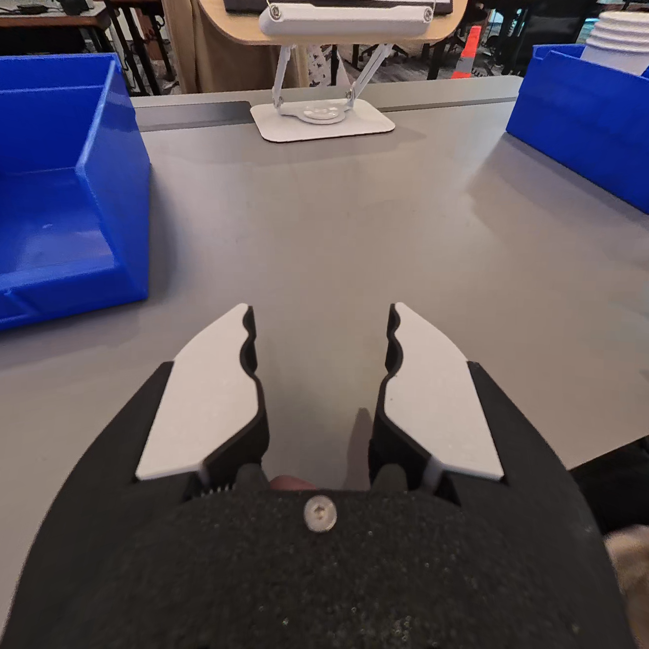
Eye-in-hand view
distance from camera to pixel 251,344 in cm? No need to be exact. Use a full sentence.
Seen from the camera, pixel 251,344 lies at a depth of 10 cm.

Which one is closer up, pixel 429,303 or pixel 41,201? Use a full sentence.
Of the two, pixel 429,303 and pixel 41,201, the one nearest the camera is pixel 429,303.

How far away from the viewer does pixel 609,150 sit in cm? No need to be exact. Use a full sentence.
Relative to the camera, pixel 609,150 sits at a depth of 34 cm.

Estimate how far from the lens pixel 484,355 is. (in cm) No need to be exact. Use a full sentence.
The camera's distance to pixel 484,355 comes out to 20 cm.

